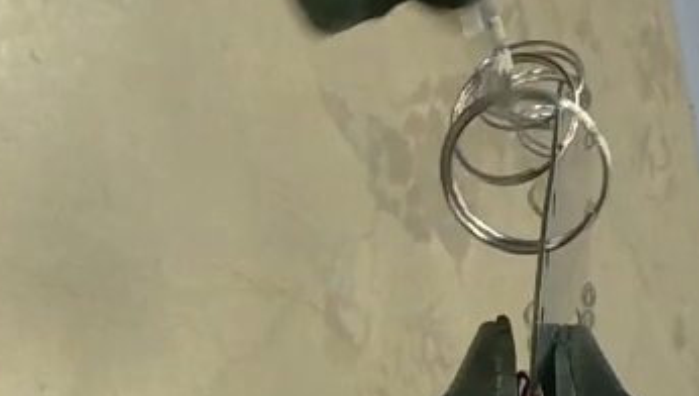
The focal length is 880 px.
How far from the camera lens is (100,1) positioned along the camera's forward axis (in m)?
0.372

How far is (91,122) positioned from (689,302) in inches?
16.57

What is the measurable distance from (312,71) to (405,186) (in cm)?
7.5

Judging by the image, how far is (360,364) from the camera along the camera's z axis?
421 mm

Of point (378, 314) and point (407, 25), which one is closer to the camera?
point (378, 314)

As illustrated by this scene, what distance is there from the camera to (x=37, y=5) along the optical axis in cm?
35.8

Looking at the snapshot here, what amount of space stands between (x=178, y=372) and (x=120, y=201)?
0.232 feet

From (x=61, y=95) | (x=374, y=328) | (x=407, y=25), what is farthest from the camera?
(x=407, y=25)

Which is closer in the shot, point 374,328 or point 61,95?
point 61,95

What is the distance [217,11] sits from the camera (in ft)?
1.321

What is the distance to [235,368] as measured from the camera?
38.4 cm

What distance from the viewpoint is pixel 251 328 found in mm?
390

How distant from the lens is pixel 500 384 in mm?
105

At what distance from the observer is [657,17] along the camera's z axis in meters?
0.625

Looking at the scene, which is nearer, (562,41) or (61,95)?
(61,95)

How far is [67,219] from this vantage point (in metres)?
0.353

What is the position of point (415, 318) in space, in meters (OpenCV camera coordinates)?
(0.034, 0.060, 0.443)

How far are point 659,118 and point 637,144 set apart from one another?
0.039 meters

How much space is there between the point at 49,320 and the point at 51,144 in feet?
0.210

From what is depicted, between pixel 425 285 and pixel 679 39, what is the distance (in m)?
0.331

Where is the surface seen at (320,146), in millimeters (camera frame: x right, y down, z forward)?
(-12, -24, 425)

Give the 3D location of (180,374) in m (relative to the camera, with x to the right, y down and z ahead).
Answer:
(-0.063, 0.069, 0.369)

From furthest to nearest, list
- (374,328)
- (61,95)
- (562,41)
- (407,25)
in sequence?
(562,41) > (407,25) > (374,328) > (61,95)
